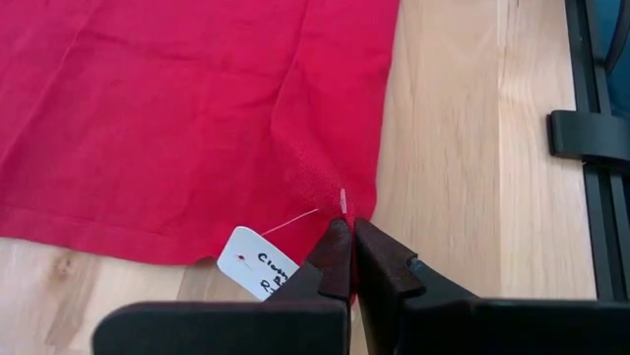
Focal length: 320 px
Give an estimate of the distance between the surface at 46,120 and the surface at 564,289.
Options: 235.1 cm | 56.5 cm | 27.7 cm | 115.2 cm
27.7 cm
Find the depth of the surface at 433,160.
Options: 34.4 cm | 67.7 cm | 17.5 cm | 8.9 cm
17.5 cm
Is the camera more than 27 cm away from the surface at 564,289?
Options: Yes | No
No
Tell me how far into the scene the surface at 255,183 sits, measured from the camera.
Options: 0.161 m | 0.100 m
0.161 m
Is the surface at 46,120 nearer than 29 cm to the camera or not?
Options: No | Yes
Yes
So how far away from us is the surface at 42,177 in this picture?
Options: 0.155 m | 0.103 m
0.155 m
